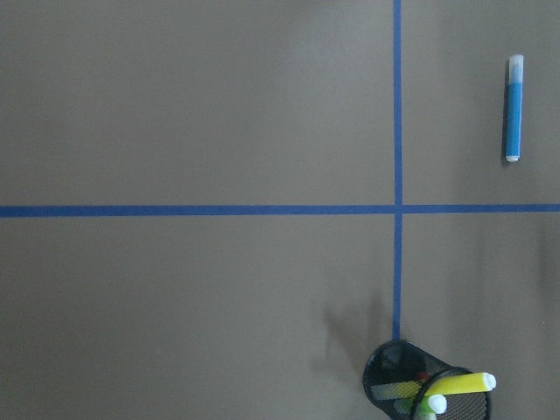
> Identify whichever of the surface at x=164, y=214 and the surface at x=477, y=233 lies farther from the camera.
the surface at x=477, y=233
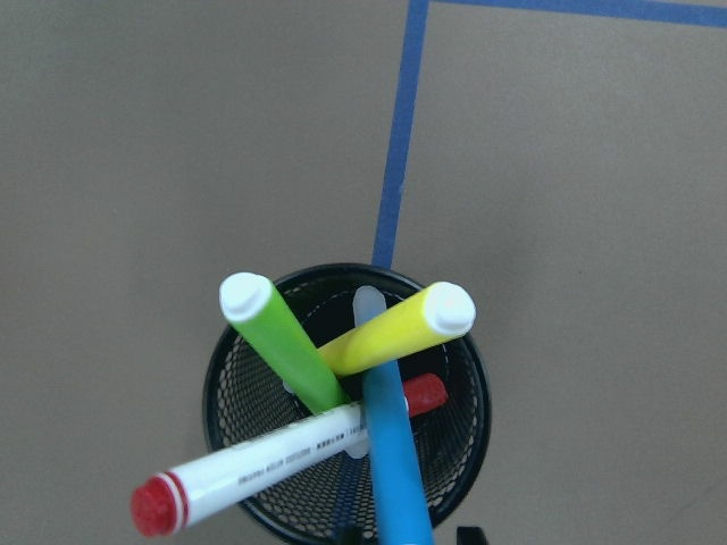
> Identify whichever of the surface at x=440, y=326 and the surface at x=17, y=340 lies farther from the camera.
the surface at x=17, y=340
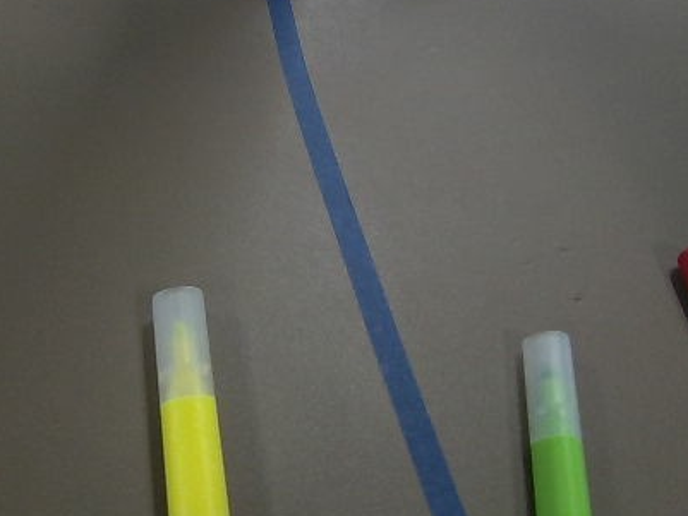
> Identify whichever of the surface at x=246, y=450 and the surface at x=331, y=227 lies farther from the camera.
the surface at x=331, y=227
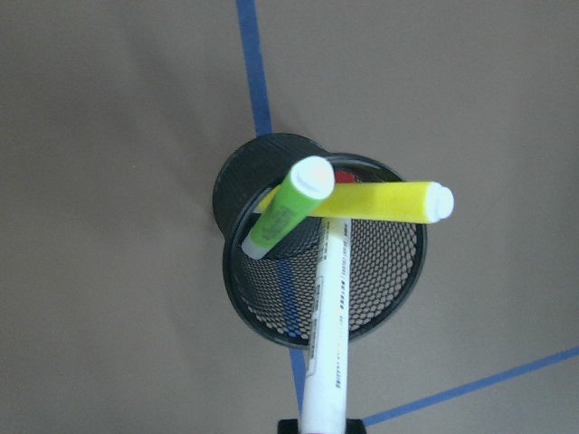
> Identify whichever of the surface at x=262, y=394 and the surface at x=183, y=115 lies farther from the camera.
the surface at x=262, y=394
